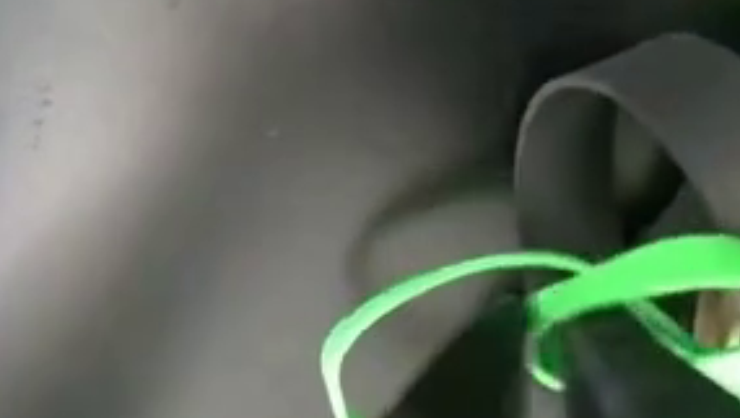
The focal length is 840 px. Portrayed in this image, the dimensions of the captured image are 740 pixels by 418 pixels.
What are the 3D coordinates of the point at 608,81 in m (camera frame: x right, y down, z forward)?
(0.028, -0.015, 0.097)

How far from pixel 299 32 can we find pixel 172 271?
4.7 centimetres

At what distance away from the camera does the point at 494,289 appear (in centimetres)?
13.6

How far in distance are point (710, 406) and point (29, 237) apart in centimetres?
10.9

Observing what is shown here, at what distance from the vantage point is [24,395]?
15.6 centimetres

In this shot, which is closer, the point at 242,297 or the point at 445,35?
the point at 445,35

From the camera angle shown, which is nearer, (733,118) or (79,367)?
(733,118)

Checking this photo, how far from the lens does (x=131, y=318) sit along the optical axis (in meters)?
0.145

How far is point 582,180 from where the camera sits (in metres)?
0.114

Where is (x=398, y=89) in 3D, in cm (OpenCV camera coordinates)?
(0.4, -1.7, 12.1)

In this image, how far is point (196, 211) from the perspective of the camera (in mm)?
134

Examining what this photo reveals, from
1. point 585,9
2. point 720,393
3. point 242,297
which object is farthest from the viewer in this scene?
point 242,297

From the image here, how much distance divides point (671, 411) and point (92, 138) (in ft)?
0.308

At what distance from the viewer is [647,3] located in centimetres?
11.2

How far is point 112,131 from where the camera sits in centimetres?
12.9

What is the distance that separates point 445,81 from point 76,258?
67mm

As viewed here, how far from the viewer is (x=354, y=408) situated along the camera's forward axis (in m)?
0.151

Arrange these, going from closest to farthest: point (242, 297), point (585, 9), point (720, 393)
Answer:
point (720, 393), point (585, 9), point (242, 297)

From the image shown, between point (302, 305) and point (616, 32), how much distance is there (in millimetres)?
67

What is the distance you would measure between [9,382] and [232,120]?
68mm

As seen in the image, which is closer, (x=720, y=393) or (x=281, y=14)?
(x=720, y=393)

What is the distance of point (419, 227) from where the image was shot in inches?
5.20

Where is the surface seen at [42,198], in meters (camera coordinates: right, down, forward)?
(-0.051, -0.002, 0.135)
